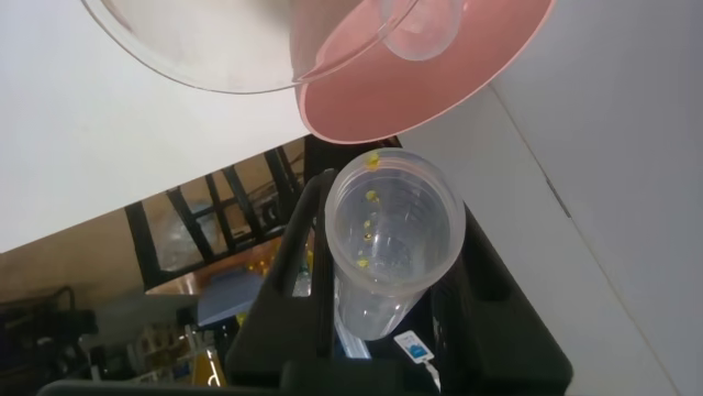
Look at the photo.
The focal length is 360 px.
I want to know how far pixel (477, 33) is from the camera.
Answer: Around 234 millimeters
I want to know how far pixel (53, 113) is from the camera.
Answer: Around 214 millimeters
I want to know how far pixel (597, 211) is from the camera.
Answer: Around 326 millimeters
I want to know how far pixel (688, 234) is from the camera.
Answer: Around 250 millimeters
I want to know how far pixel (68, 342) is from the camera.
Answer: Around 2468 millimeters
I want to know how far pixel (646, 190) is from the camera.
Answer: Around 267 millimeters
